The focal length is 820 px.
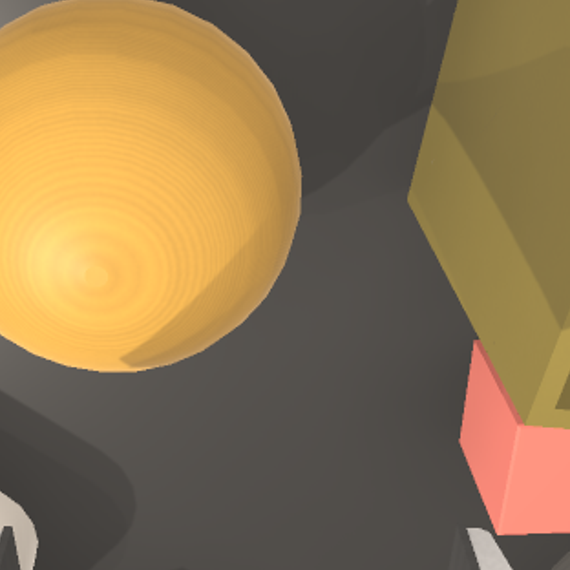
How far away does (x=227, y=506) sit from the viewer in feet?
0.767

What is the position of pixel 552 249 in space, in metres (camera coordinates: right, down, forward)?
(0.038, -0.005, 0.117)

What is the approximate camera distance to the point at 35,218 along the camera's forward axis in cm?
11.6

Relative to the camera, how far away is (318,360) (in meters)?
0.211

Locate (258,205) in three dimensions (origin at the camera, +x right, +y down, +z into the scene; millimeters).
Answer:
(-4, -12, 128)

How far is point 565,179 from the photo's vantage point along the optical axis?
0.116 metres

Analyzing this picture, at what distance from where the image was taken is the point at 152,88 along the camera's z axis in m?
0.118

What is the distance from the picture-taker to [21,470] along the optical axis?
0.221 m

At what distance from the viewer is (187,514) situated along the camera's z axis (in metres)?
0.234

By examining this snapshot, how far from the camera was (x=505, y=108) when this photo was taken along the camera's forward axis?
0.139 m

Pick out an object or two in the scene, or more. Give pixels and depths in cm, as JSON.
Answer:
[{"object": "ball", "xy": [112, 183], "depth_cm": 11.5}]
